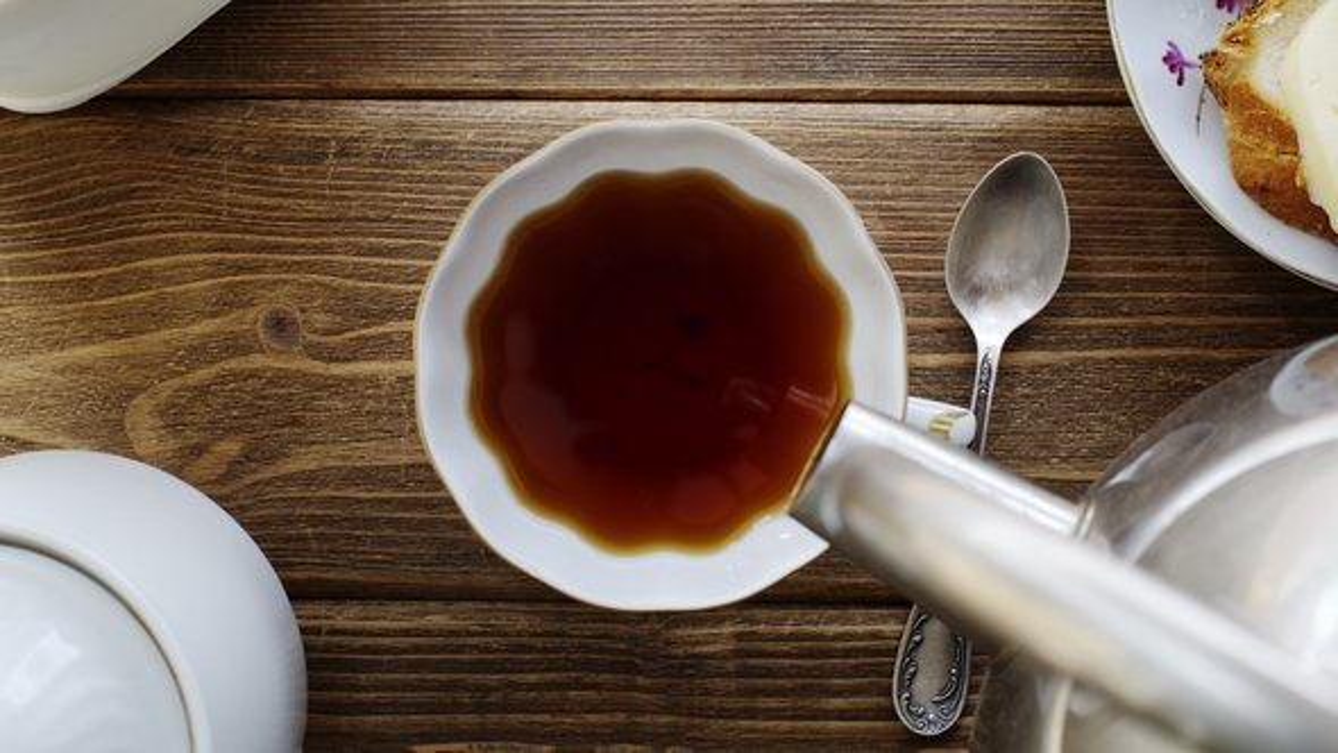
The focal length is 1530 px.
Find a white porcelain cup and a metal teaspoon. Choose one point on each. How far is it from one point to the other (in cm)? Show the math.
White porcelain cup: at (456, 370), depth ~ 32.3 cm
Metal teaspoon: at (992, 307), depth ~ 34.2 cm
Gap across the image ~ 11.8 cm
Depth gap = 34.2 - 32.3 = 1.9 cm
Distance = sqrt(gap across the image**2 + depth gap**2) = sqrt(11.8**2 + 1.9**2) = 12.0 cm
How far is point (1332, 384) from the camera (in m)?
0.257
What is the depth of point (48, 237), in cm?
34.9
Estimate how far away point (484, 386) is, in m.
0.329
